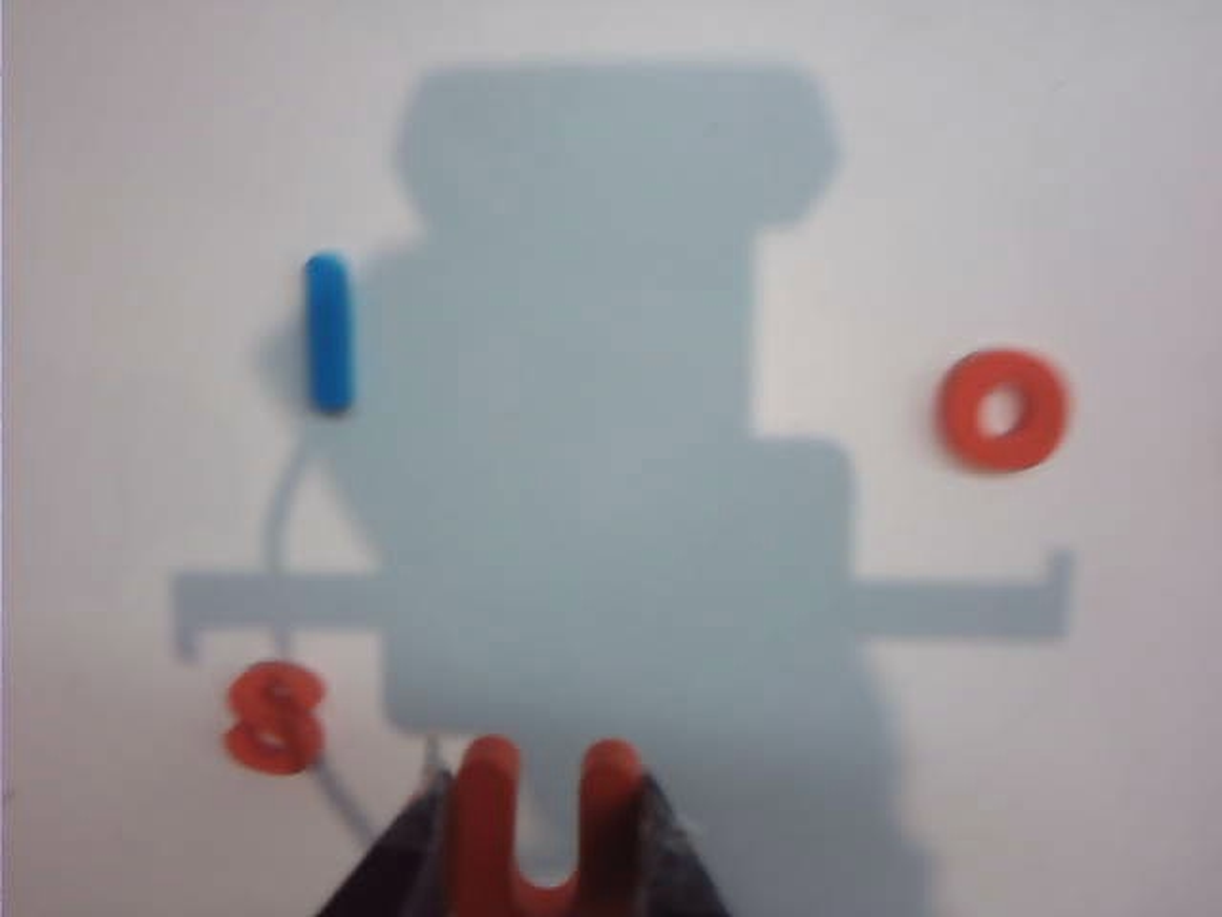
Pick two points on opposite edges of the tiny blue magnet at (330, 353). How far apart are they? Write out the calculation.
Physical span ≈ 3.1 cm
Edges: (327, 252), (333, 411)
Span in the image = √((333 − 327)² + (411 − 252)²) = 159 px
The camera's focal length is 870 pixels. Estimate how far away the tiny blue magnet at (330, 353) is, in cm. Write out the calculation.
Distance = focal length × physical span / span in the image = 870 × 3.1 / 159 = 17.0 cm
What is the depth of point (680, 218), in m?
0.17
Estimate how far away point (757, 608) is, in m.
0.18
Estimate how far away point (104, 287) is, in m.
0.18
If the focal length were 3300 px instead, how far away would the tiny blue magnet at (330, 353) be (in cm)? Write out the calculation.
Distance = focal length × physical span / span in the image = 3300 × 3.1 / 159 = 64.3 cm
